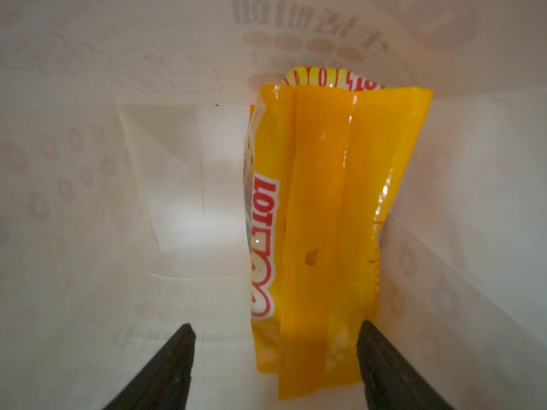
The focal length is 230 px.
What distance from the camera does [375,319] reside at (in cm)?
11.7

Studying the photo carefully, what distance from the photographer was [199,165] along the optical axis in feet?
0.69

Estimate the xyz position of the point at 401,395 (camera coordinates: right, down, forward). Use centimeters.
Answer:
(3.5, 4.9, 6.3)

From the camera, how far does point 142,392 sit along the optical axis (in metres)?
0.06

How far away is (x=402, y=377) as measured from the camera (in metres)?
0.07

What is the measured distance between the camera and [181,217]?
0.23m

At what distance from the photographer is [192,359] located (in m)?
0.10

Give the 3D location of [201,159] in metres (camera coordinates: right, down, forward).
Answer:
(-0.065, -0.039, 0.208)

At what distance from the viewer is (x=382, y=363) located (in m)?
0.07

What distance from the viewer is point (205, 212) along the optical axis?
0.23m

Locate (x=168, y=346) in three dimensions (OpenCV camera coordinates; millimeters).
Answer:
(-36, 45, 78)

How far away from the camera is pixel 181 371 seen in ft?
0.27
